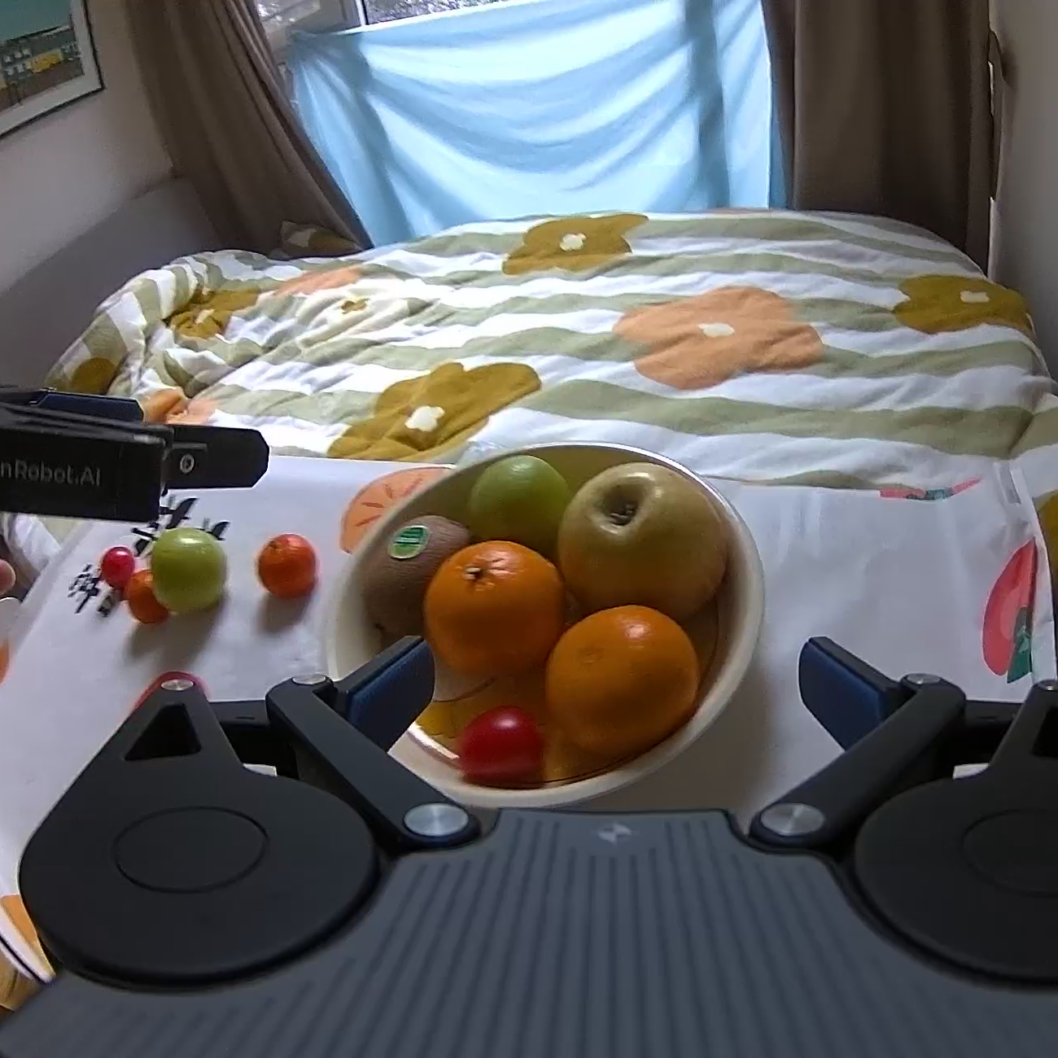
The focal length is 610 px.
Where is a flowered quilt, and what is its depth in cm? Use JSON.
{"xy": [837, 351], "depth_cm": 74.6}
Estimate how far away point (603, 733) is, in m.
0.200
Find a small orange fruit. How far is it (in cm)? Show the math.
Pixel: (624, 670)
Endpoints: (546, 681), (698, 681)
Size in the image = 698 − 546 = 152 px
True size ≈ 5.5 cm
Distance = focal length × true size / size in the image = 610 × 5.5 / 152 = 22.1 cm
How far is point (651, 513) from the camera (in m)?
0.238
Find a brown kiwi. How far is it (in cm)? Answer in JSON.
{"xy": [402, 563], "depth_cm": 26.8}
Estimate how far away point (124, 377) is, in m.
0.887
